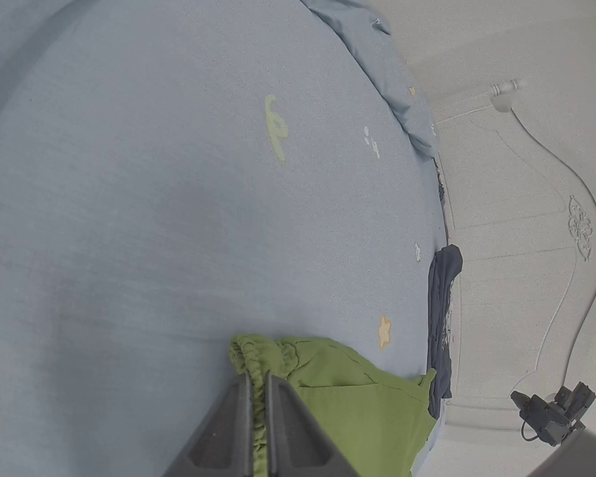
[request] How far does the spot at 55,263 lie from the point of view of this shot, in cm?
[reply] 4.8 centimeters.
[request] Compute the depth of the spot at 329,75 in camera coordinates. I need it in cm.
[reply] 25.4 centimeters.
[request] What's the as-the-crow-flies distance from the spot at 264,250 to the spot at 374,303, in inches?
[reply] 6.0 inches.
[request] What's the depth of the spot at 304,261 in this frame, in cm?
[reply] 14.8 centimeters.
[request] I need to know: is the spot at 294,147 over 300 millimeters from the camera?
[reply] No.
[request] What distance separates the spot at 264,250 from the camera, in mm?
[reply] 121 millimeters.
